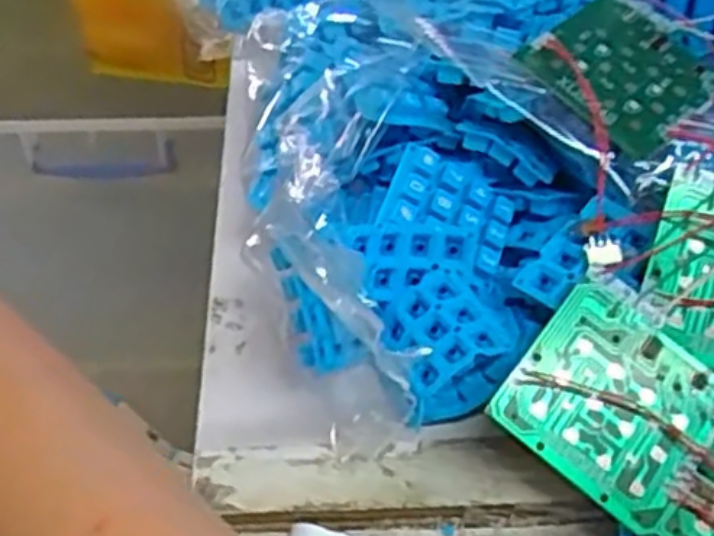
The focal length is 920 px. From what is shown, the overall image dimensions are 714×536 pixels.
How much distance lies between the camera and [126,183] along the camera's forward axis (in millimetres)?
1161

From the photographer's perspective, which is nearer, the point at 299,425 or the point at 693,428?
the point at 693,428

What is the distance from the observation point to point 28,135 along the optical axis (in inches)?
40.26

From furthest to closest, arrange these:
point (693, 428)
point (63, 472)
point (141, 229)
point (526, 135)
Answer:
1. point (141, 229)
2. point (526, 135)
3. point (693, 428)
4. point (63, 472)

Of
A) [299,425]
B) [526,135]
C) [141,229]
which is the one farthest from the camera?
[141,229]

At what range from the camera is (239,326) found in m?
0.417

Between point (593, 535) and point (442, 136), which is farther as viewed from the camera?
point (442, 136)

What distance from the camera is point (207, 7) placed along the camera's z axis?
0.571m

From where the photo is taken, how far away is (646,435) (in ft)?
1.110

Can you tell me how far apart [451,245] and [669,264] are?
0.087 metres

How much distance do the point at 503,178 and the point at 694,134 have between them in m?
0.086

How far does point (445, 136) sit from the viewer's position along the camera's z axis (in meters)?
0.438

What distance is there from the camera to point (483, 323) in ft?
1.196

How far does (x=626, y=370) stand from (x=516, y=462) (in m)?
0.058

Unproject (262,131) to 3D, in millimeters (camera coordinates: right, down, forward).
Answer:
(-46, -67, 451)

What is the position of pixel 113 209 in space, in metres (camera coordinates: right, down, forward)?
(-0.314, -0.076, 1.183)

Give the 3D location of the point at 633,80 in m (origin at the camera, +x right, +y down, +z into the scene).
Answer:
(0.119, -0.081, 0.397)

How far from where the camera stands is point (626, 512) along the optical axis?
329mm

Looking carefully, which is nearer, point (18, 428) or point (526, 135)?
point (18, 428)

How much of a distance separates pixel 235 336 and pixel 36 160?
746 millimetres

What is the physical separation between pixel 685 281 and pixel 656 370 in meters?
0.037

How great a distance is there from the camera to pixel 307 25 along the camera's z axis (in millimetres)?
458

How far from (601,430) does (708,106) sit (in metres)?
0.150
